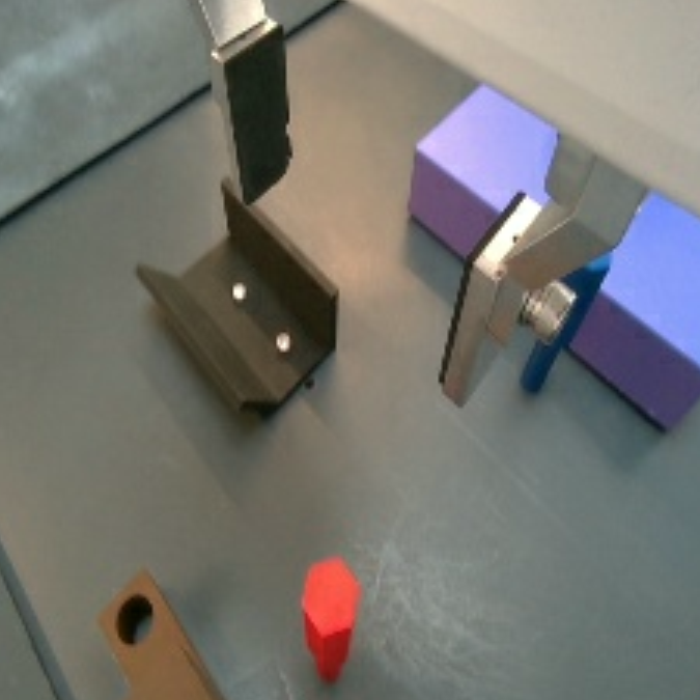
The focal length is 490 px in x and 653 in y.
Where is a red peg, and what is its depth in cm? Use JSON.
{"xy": [328, 614], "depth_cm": 18.4}
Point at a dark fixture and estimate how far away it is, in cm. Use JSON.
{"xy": [244, 315], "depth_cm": 36.4}
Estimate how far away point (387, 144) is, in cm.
46.1
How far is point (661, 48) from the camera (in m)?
0.056
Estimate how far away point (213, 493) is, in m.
0.313
